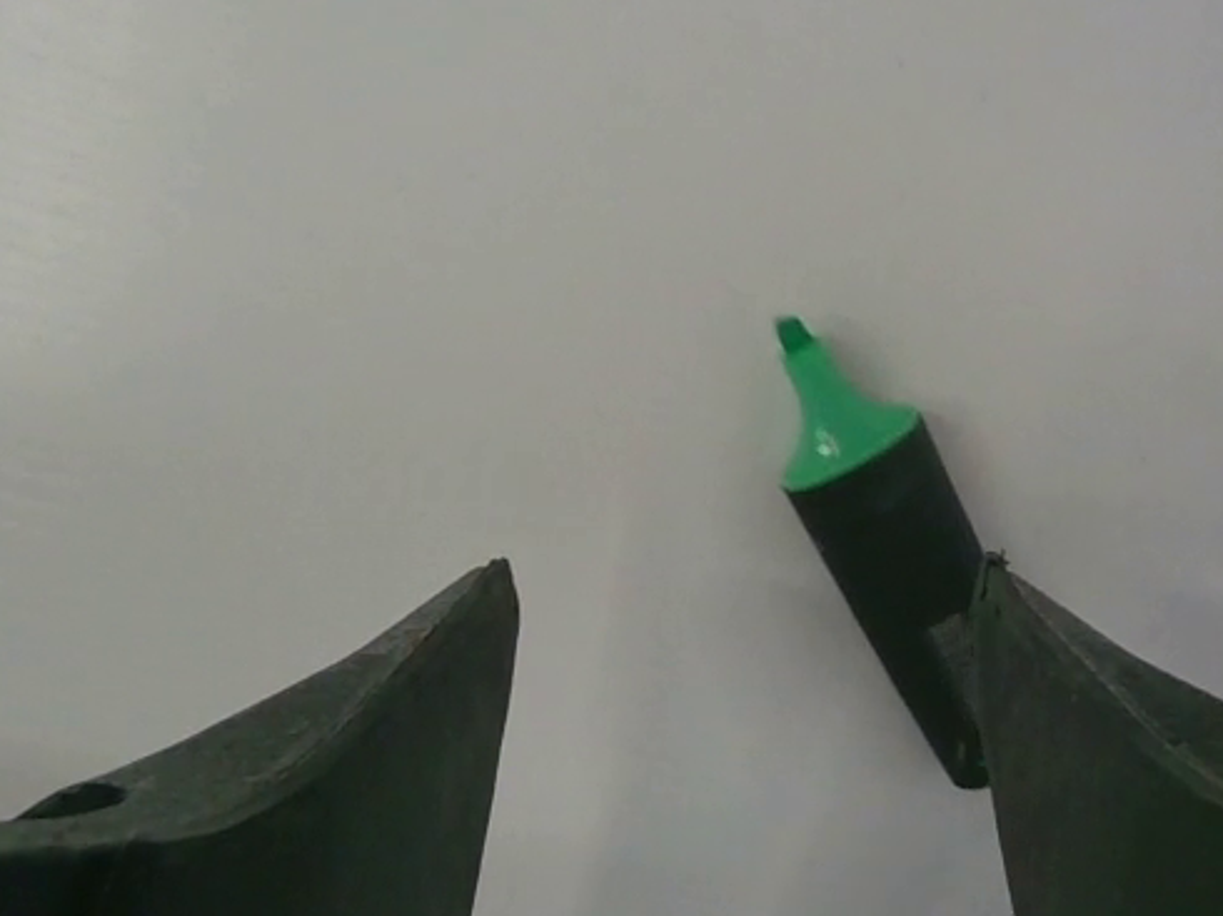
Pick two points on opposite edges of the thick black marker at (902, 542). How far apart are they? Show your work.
Actual size ≈ 2.7 cm
Edges: (831, 578), (965, 511)
Apparent size = √((965 − 831)² + (578 − 511)²) = 150 px
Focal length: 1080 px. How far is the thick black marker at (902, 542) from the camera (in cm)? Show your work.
Distance = focal length × actual size ÷ apparent size = 1080 × 2.7 ÷ 150 = 19.4 cm
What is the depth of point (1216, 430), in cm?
21.3
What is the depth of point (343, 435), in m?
0.18
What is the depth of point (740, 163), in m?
0.19
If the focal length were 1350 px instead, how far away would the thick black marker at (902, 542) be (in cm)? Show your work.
Distance = focal length × actual size ÷ apparent size = 1350 × 2.7 ÷ 150 = 24.3 cm
